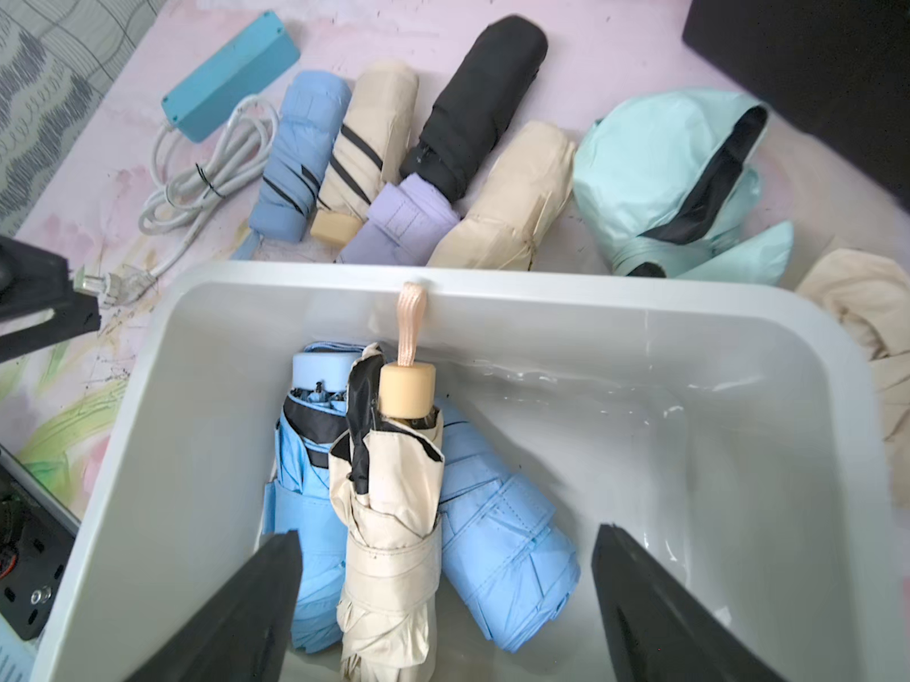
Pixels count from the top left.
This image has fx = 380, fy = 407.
Q1. Give me the longest visible dimension of the teal power strip seen at 260,53.
A1. That's around 156 mm.

Q2. Please compare the umbrella seen at 514,211 and the teal power strip seen at 260,53 and say which is nearer to the camera.
A2. Should be the umbrella.

Q3. Find the depth of the white storage box seen at 650,408.
A3. Maybe 257 mm.

